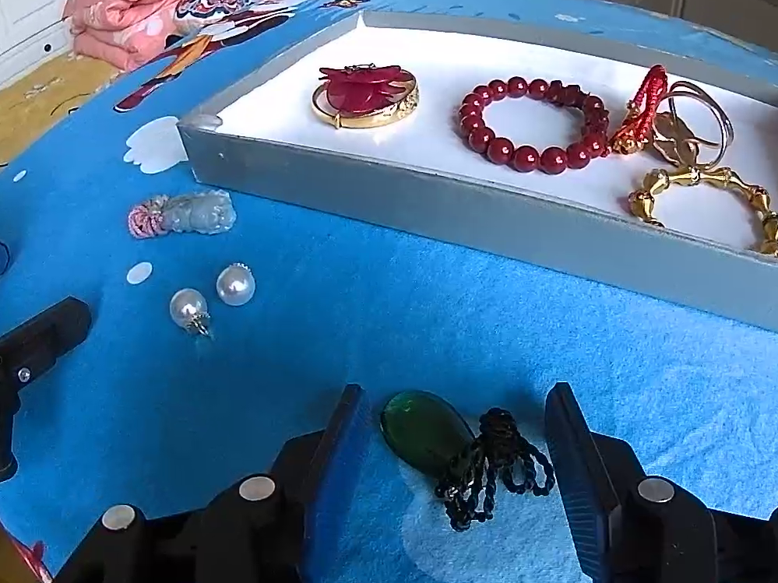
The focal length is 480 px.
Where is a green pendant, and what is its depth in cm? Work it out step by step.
Position in the image: (424, 429)
Opposite edges: (397, 455), (448, 404)
Apparent size = √((448 − 397)² + (455 − 404)²) = 72 px
Real size ≈ 1.9 cm
Depth = focal length × real size / apparent size = 480 × 1.9 / 72 = 12.7 cm
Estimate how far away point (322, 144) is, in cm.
22.2
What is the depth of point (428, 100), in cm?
24.7
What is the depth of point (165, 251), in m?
0.18
